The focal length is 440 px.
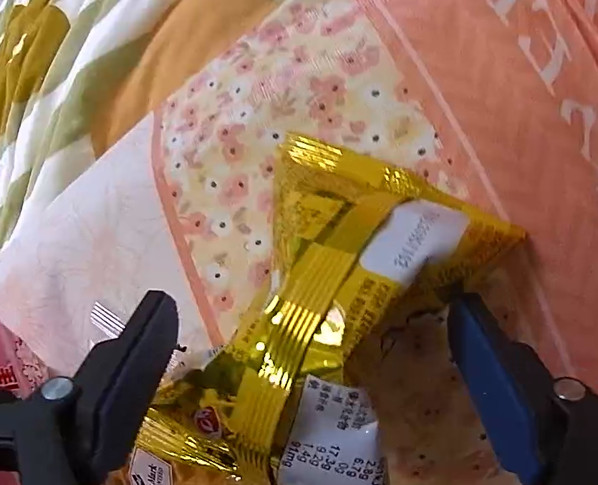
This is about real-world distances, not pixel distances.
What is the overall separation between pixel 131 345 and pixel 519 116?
0.414 ft

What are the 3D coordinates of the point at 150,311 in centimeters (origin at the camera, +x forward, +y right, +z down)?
(10.2, -3.6, 1.7)

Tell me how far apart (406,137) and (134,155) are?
123 mm

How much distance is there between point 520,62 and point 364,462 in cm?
12.3

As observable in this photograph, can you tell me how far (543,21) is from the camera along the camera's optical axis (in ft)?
0.330

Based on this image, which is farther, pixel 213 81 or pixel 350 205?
pixel 213 81

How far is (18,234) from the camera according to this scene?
239 mm

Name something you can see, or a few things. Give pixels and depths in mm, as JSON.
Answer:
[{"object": "yellow packet", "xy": [344, 305], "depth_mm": 99}]

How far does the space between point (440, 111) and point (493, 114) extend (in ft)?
0.059

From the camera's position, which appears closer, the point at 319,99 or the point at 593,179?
the point at 593,179

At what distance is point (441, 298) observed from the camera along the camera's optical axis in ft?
0.391

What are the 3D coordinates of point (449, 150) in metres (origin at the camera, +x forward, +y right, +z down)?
(0.134, 0.048, -0.029)

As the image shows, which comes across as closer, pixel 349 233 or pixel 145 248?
pixel 349 233

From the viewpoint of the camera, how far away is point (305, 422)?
94 mm

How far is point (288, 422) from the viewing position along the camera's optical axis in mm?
94

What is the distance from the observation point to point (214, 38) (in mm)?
388

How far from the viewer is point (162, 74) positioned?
41.3cm

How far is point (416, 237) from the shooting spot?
10.9cm
